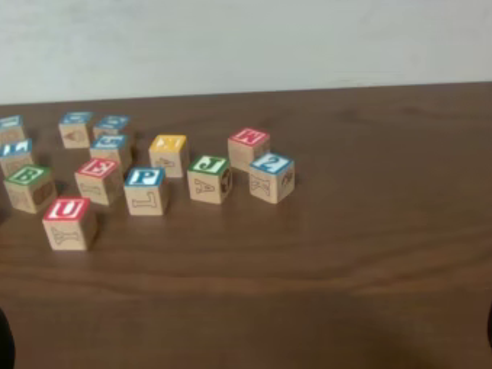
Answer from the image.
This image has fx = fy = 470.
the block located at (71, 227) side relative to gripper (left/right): left
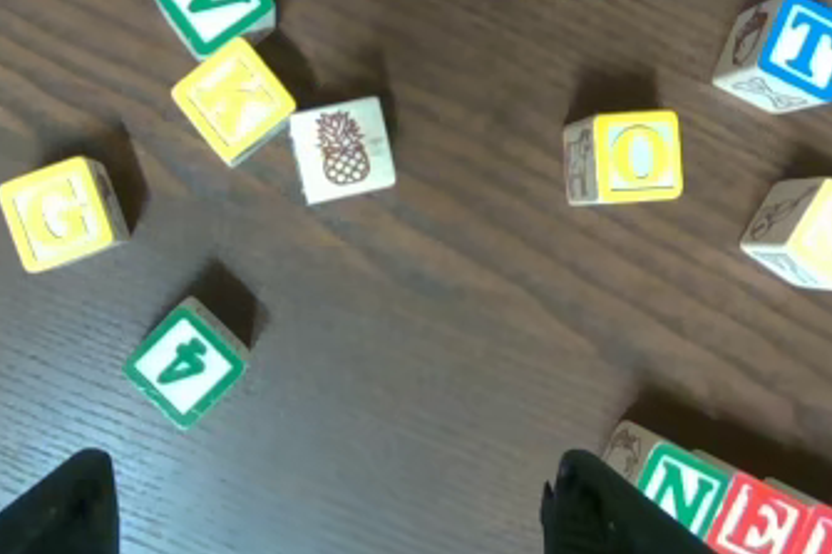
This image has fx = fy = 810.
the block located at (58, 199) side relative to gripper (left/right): left
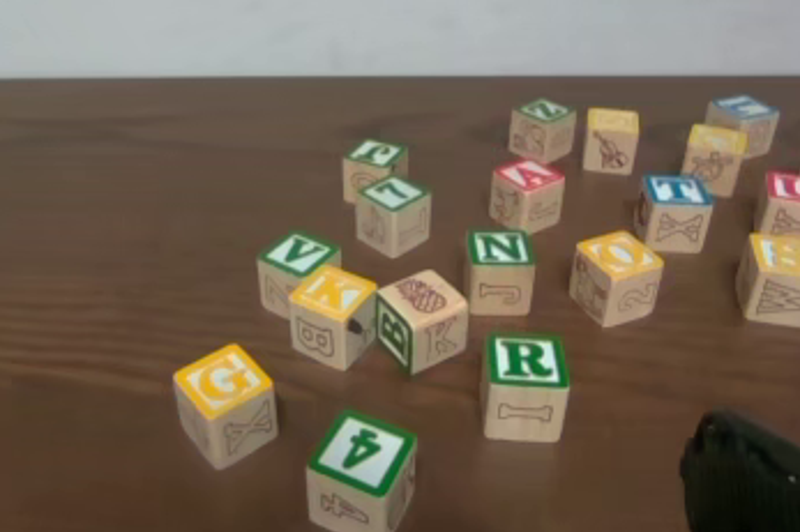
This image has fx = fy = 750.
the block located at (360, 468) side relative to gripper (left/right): right
